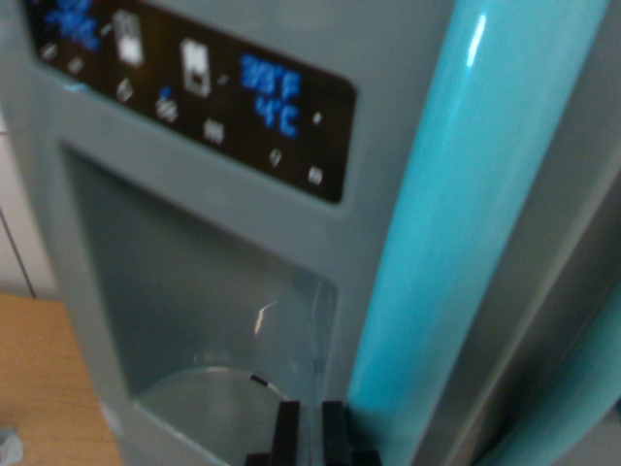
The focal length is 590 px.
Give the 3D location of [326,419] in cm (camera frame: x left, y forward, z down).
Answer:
(-0.3, 13.6, 4.1)

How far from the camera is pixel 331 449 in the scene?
11.9cm

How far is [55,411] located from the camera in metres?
0.514

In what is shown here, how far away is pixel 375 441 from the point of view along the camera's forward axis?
0.143 m

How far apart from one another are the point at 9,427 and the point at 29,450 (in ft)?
0.089

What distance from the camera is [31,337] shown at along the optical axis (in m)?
0.559

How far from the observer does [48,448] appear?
0.492m

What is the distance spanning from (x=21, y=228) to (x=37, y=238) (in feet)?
0.051

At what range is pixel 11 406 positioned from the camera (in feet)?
1.678

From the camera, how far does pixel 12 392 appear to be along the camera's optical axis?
0.520 metres

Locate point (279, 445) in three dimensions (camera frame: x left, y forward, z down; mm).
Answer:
(7, 123, 43)

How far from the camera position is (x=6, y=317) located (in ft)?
1.872

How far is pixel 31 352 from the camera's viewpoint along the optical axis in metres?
0.548

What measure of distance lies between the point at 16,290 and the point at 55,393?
0.144 metres

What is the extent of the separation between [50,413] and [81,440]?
0.124ft

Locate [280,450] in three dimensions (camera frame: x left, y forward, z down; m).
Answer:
(0.007, 0.120, 0.043)
